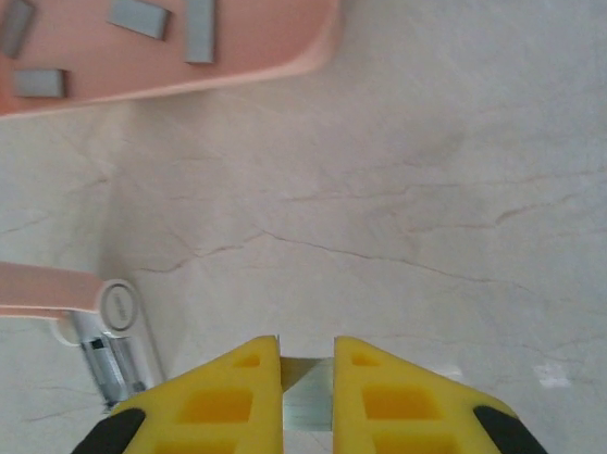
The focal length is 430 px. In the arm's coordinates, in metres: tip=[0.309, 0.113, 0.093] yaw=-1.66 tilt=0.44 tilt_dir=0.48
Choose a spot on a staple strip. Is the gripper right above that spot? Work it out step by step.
Staple strip: at (305, 398)
Going straight down, the gripper lands at: (304, 363)
Error right in the image ≈ 0.002 m
Error up in the image ≈ -0.004 m
Image right, in the arm's axes = (cos(yaw), sin(yaw)) = (cos(-1.66), sin(-1.66)) = (-0.089, -0.996)
Image up, in the arm's axes = (-sin(yaw), cos(yaw)) = (0.996, -0.089)
Move = error right × image right + error up × image up = 0.002 × (-0.089, -0.996) + (-0.004) × (0.996, -0.089) = (-0.004, -0.002) m
Target = tip + move = (0.309, 0.113) + (-0.004, -0.002) = (0.305, 0.111) m
Distance to move = √((-0.004)² + (-0.002)²) = 0.004 m
Lined up (within 0.02 m)? 0.004 < 0.02, so yes
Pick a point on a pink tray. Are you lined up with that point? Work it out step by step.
Pink tray: at (172, 71)
Going straight down, the gripper lands at: (304, 363)
Error right in the image ≈ -0.075 m
Error up in the image ≈ 0.084 m
Image right, in the arm's axes = (cos(yaw), sin(yaw)) = (cos(-1.66), sin(-1.66)) = (-0.089, -0.996)
Image up, in the arm's axes = (-sin(yaw), cos(yaw)) = (0.996, -0.089)
Move = error right × image right + error up × image up = -0.075 × (-0.089, -0.996) + 0.084 × (0.996, -0.089) = (0.090, 0.067) m
Target = tip + move = (0.309, 0.113) + (0.090, 0.067) = (0.399, 0.180) m
Distance to move = √(0.090² + 0.067²) = 0.112 m
Lined up (within 0.02 m)? 0.112 ≥ 0.02, so no
